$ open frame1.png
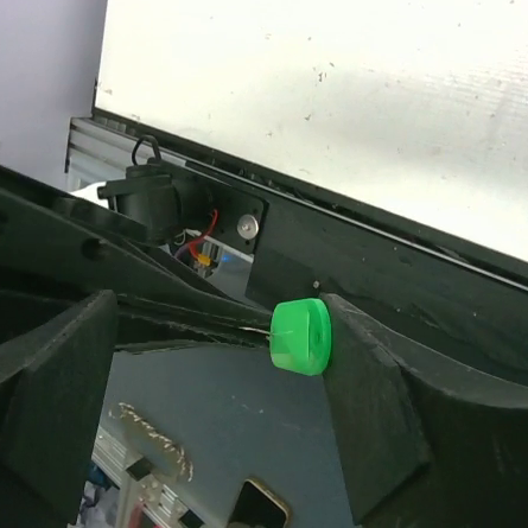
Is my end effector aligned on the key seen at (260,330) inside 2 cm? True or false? False.
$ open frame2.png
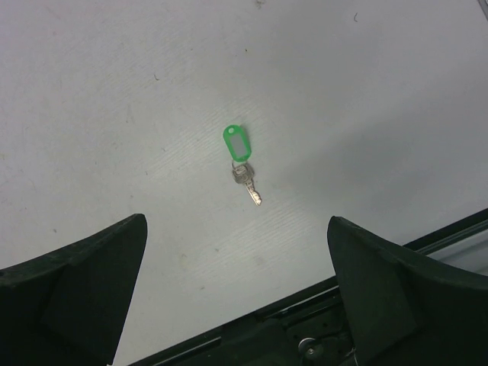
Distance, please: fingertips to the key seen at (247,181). About 21.1 cm.
